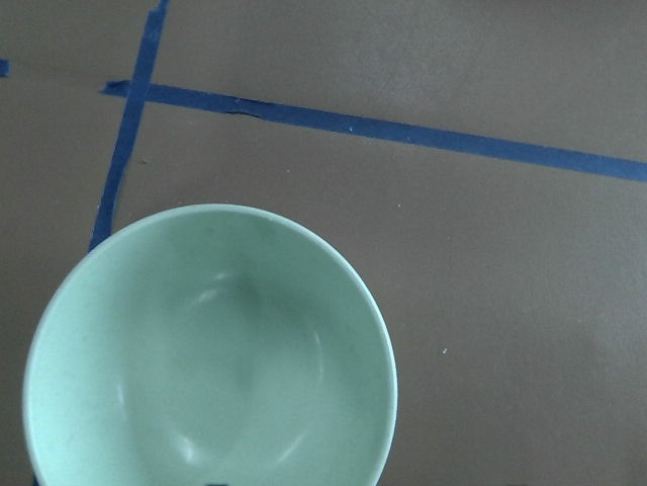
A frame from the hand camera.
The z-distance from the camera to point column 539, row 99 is 240 mm.
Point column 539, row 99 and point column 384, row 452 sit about 187 mm from each other.
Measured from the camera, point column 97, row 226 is 233 mm away.
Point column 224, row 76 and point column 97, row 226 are 100 mm apart.
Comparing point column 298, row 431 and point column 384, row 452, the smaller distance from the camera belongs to point column 384, row 452.
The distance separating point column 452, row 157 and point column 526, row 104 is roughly 48 mm.
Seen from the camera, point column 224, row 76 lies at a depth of 244 mm.
